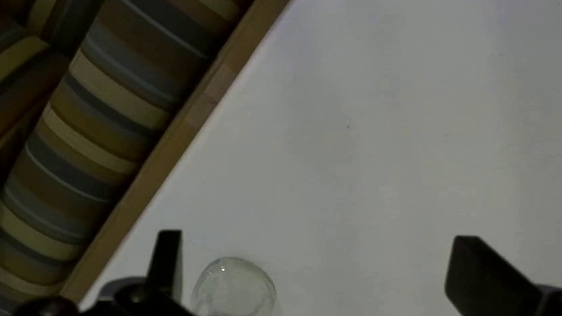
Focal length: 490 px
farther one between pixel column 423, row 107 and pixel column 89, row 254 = pixel column 89, row 254
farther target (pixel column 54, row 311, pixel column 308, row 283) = pixel column 308, row 283
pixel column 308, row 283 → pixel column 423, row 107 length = 21 cm
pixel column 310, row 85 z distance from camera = 46 cm
